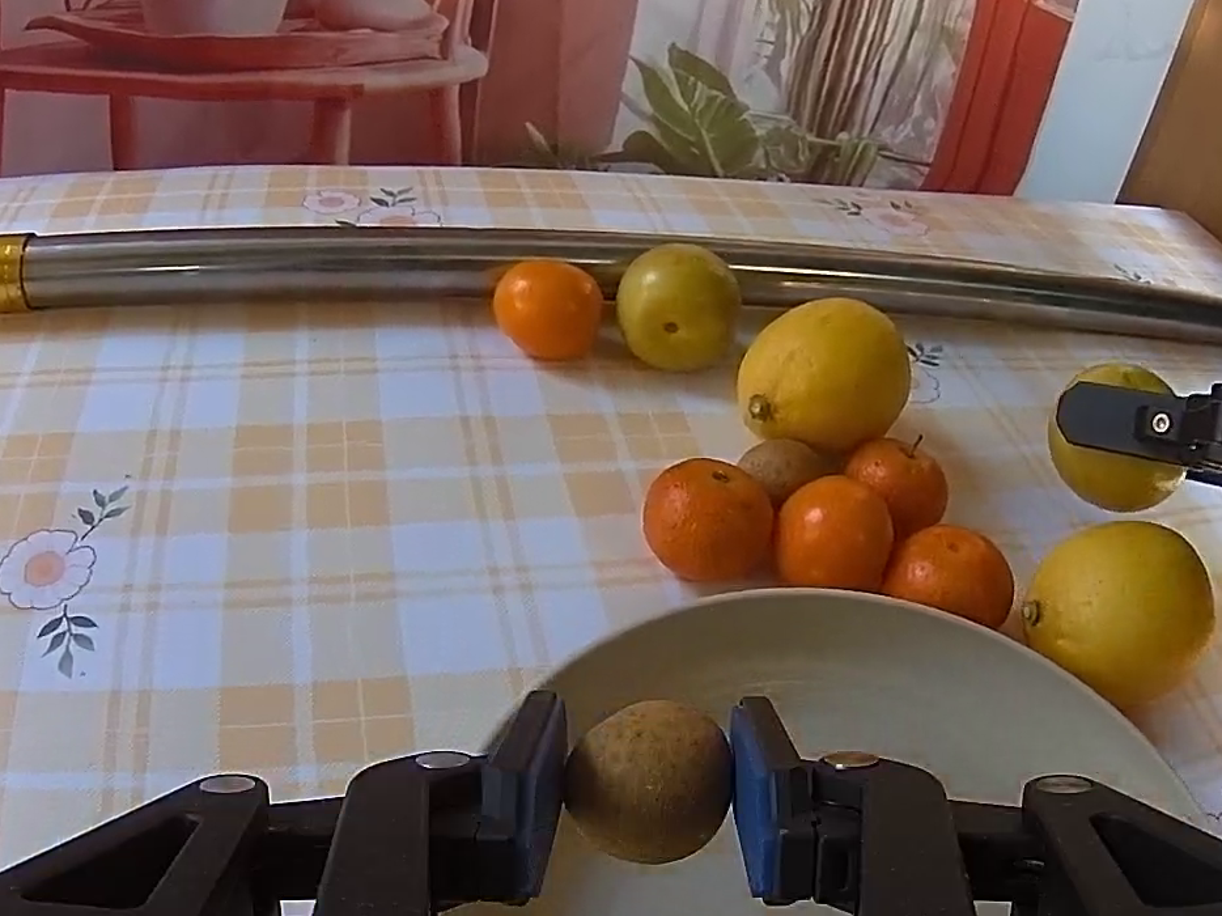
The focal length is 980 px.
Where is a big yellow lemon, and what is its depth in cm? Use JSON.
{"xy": [824, 373], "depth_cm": 30.6}
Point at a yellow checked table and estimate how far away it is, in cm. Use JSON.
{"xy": [203, 491], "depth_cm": 27.8}
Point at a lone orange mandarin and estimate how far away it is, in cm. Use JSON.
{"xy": [546, 308], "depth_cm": 34.4}
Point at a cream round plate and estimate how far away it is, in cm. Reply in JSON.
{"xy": [870, 648], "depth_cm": 25.3}
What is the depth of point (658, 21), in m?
0.72
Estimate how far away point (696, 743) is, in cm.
13.3
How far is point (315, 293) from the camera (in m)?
0.36
